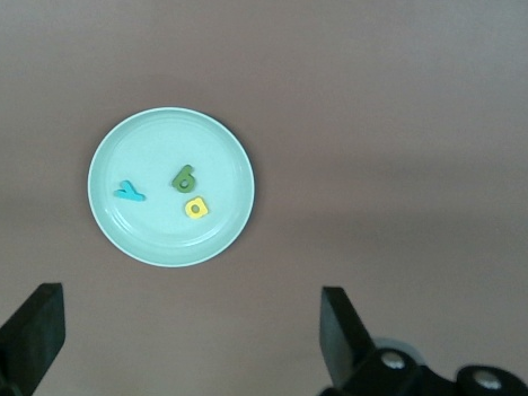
- the blue plate at pixel [170, 186] lateral side: left
- fingertip plane to the blue plate at pixel [170, 186]: 14.8 inches
